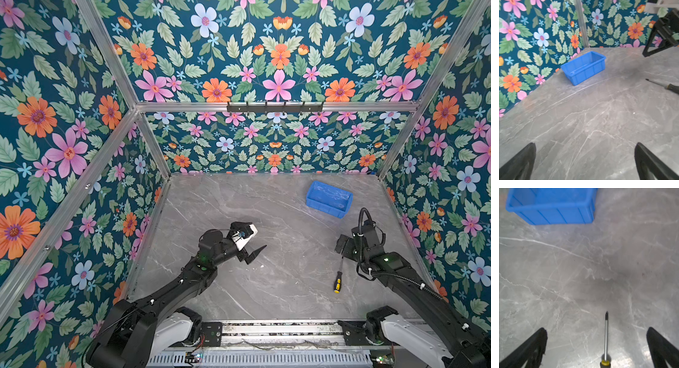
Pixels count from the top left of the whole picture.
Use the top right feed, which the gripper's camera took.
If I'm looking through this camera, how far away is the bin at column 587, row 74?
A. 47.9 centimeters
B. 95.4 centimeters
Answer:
A
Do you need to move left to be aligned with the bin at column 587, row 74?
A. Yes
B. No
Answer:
B
